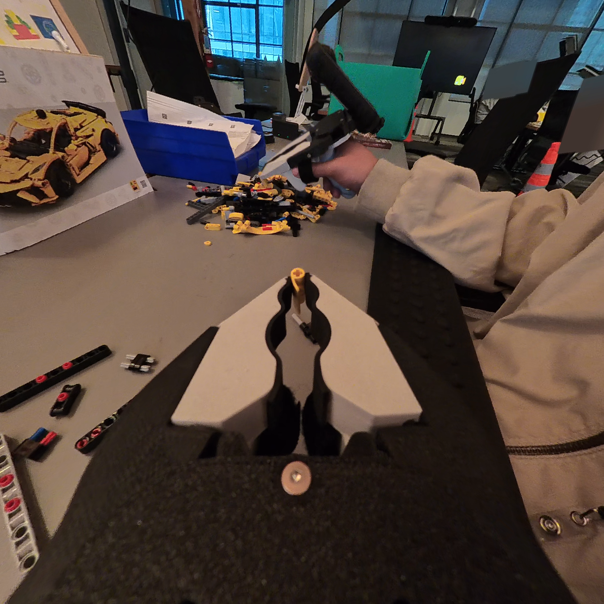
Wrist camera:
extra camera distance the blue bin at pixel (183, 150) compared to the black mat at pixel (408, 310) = 0.259 m
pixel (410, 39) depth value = 4.118 m
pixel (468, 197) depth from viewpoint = 0.323 m
